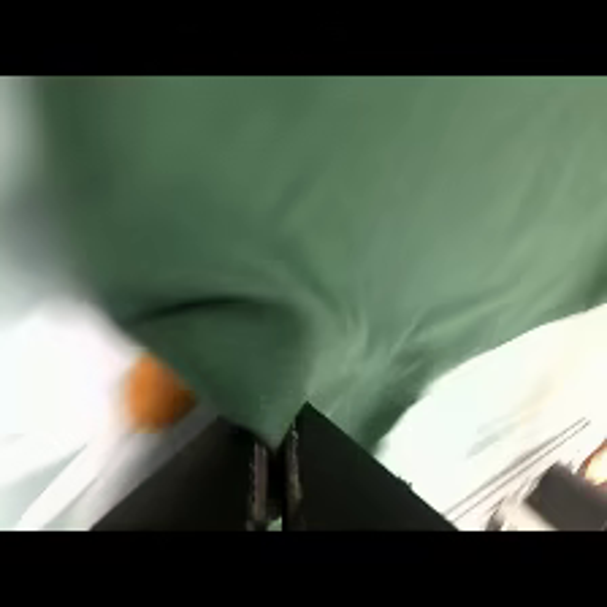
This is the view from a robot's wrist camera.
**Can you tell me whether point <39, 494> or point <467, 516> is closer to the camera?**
Point <39, 494>.

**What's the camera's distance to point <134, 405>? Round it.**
Roughly 9 inches.

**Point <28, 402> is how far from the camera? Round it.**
Roughly 7 inches.

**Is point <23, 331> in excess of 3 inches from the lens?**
Yep.

